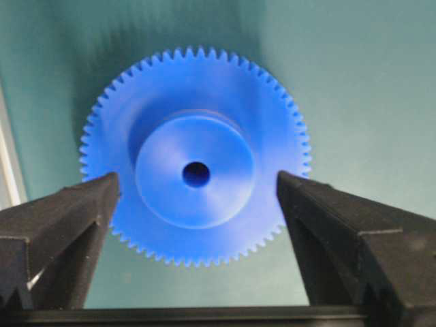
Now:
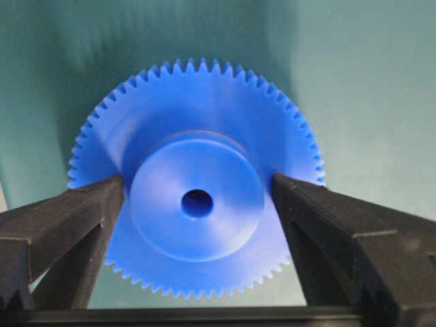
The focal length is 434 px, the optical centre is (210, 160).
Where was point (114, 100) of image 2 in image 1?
[122, 82]
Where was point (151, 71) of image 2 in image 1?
[155, 56]
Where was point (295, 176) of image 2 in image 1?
[282, 150]
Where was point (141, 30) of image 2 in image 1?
[145, 21]
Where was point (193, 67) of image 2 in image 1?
[192, 53]
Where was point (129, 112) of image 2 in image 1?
[135, 93]
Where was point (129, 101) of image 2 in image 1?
[135, 83]
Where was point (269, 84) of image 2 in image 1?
[259, 68]
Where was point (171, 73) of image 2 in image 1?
[172, 58]
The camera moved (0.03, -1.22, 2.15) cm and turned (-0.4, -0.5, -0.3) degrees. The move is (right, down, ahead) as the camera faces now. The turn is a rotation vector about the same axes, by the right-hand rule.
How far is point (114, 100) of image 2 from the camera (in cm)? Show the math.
In image 1: (122, 82)
Lens distortion: small
Corrected for the turn = (122, 82) rotated by (0.4, 0.5, 0.3) degrees = (126, 79)
Shift in y = 79 - 100 = -21 px
Pixels from centre = 79 - 160 = -81 px
Depth = (focal length * move down - pixels from centre * move ahead) / shift = (434 * (-1.22) - (-81) * 2.15) / (-21) = (-529.48 - (-174.15)) / (-21) = -355.33 / (-21) = 16.9 cm
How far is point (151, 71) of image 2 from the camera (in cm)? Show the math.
In image 1: (155, 56)
Lens distortion: small
Corrected for the turn = (155, 56) rotated by (0.4, 0.5, 0.3) degrees = (159, 53)
Shift in y = 53 - 71 = -18 px
Pixels from centre = 53 - 160 = -107 px
Depth = (focal length * move down - pixels from centre * move ahead) / shift = (434 * (-1.22) - (-107) * 2.15) / (-18) = (-529.48 - (-230.05)) / (-18) = -299.43 / (-18) = 16.6 cm
